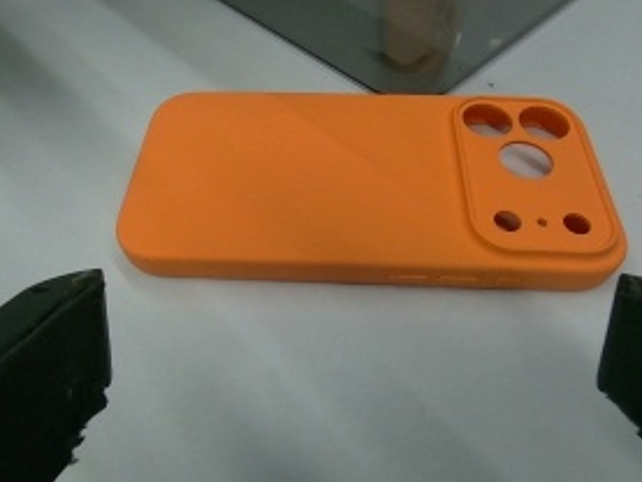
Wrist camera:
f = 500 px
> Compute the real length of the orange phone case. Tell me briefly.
Maybe 148 millimeters.
